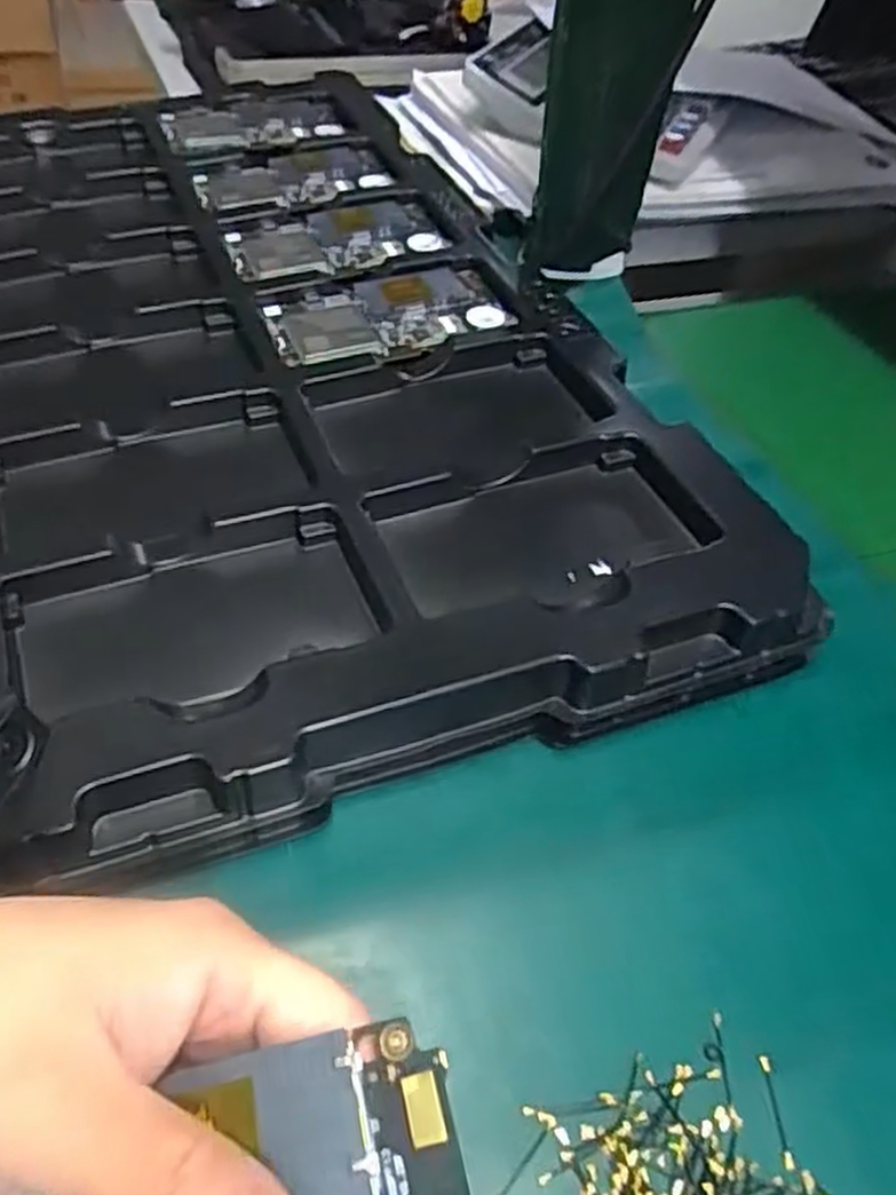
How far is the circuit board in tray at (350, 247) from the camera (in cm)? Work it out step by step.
Edge pixels: (232, 263), (438, 226)
Real size ≈ 12.1 cm
Size in the image = √((438 - 232)² + (263 - 226)²) = 209 px
Focal length ≈ 870 px
Depth = focal length × real size / size in the image = 870 × 12.1 / 209 = 50.4 cm
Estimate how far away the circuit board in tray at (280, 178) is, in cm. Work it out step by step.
Edge pixels: (197, 199), (387, 170)
Real size ≈ 12.3 cm
Size in the image = √((387 - 197)² + (199 - 170)²) = 192 px
Depth = focal length × real size / size in the image = 870 × 12.3 / 192 = 55.7 cm
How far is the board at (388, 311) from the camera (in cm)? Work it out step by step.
Edge pixels: (271, 339), (501, 302)
Real size ≈ 12.3 cm
Size in the image = √((501 - 271)² + (339 - 302)²) = 233 px
Depth = focal length × real size / size in the image = 870 × 12.3 / 233 = 45.9 cm
